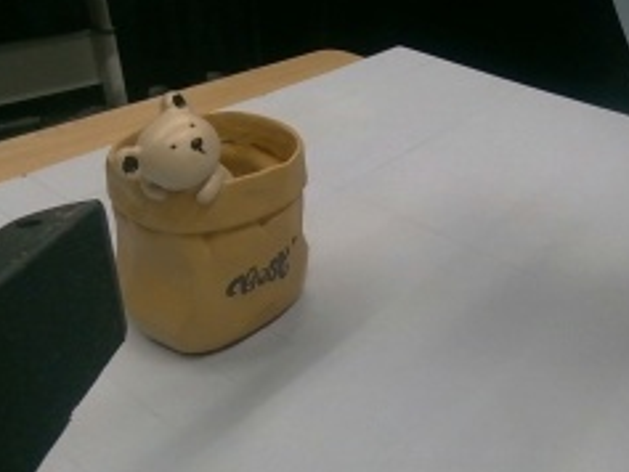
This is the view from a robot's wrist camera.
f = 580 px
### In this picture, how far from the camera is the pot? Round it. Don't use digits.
Twenty-two centimetres

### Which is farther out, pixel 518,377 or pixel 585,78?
Pixel 585,78

